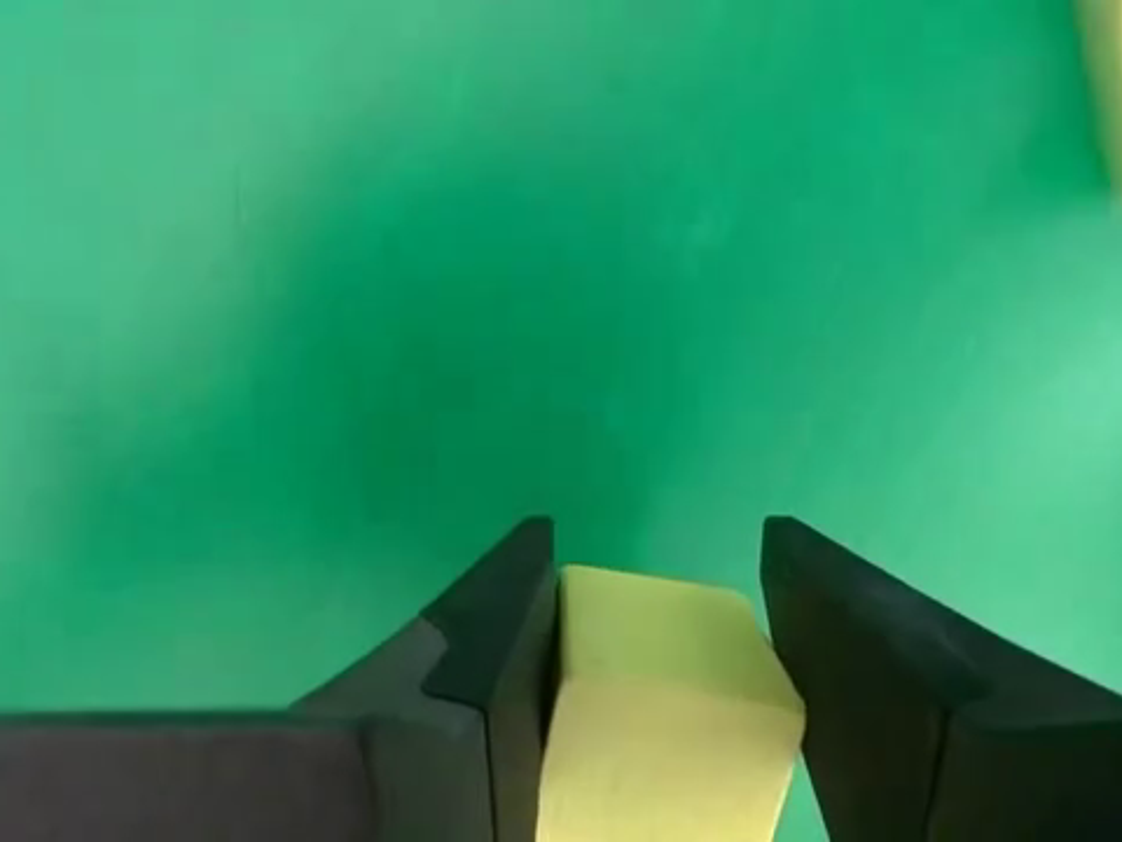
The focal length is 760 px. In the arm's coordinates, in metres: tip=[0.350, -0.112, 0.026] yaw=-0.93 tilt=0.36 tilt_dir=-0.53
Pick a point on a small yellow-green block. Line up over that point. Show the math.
Small yellow-green block: at (646, 705)
Where the gripper would land: (662, 560)
Error right in the picture ≈ -0.013 m
Error up in the picture ≈ -0.007 m
Picture right, in the arm's axes = (cos(yaw), sin(yaw)) = (cos(-0.93), sin(-0.93)) = (0.598, -0.802)
Picture up, in the arm's axes = (-sin(yaw), cos(yaw)) = (0.802, 0.598)
Move = error right × picture right + error up × picture up = -0.013 × (0.598, -0.802) + (-0.007) × (0.802, 0.598) = (-0.013, 0.006) m
Goal = tip + move = (0.350, -0.112) + (-0.013, 0.006) = (0.337, -0.106) m
Length of the move = √((-0.013)² + 0.006²) = 0.014 m
Lined up before moving (within 0.02 m)? 0.014 < 0.02, so yes
